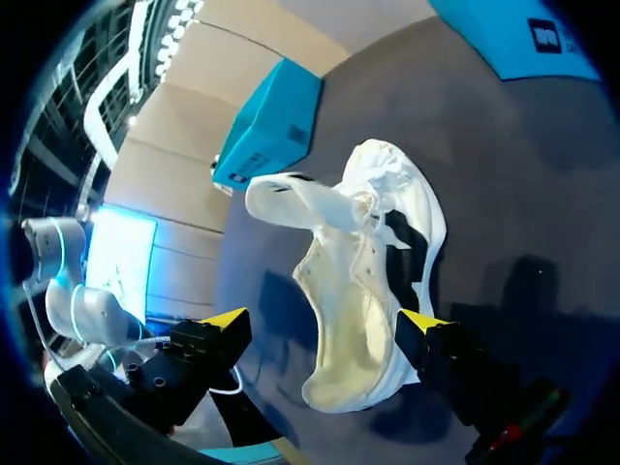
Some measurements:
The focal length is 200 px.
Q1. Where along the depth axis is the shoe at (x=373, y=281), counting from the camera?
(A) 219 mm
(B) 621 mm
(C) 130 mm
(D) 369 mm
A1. (C) 130 mm

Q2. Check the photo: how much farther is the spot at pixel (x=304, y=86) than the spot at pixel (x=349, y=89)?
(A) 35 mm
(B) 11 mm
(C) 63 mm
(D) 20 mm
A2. (C) 63 mm

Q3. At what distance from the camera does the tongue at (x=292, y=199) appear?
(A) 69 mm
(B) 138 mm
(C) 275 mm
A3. (B) 138 mm

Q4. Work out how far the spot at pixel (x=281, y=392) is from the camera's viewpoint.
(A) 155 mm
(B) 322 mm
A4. (B) 322 mm

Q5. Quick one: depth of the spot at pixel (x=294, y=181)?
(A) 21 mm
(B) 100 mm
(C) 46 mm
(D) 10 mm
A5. (B) 100 mm

